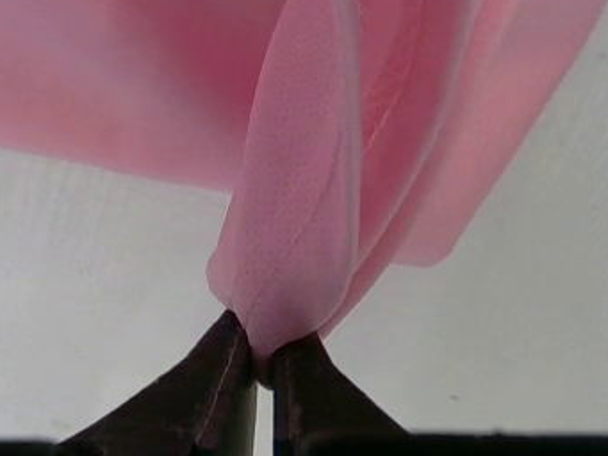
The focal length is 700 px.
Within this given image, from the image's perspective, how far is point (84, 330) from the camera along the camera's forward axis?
24.5 cm

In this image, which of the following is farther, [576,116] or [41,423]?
[41,423]

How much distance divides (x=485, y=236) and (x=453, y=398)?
7.7cm

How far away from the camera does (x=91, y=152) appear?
214 millimetres

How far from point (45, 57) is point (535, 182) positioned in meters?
0.162

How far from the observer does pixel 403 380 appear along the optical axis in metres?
0.276

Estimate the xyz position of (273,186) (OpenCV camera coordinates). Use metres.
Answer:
(-0.006, -0.008, 0.136)

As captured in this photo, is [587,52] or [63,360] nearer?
[587,52]

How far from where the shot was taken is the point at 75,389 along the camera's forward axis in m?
0.258

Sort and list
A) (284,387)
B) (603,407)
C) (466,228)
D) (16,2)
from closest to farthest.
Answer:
(284,387)
(16,2)
(466,228)
(603,407)

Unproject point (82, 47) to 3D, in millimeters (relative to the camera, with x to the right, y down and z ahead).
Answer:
(-62, -51, 195)

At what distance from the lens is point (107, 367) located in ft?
0.835

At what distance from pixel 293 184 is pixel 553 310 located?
0.172 metres

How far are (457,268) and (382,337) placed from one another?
0.039m

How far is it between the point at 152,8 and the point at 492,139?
11.4 cm

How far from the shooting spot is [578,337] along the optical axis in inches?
10.95

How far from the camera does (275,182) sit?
5.33 inches

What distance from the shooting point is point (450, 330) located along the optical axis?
26.7 centimetres

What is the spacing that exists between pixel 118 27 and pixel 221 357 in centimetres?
11.8

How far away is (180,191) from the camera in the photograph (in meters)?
0.225

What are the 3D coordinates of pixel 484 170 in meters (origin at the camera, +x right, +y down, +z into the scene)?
(0.060, -0.019, 0.235)

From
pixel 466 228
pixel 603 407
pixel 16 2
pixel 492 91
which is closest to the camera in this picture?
pixel 16 2

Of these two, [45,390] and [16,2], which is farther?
[45,390]
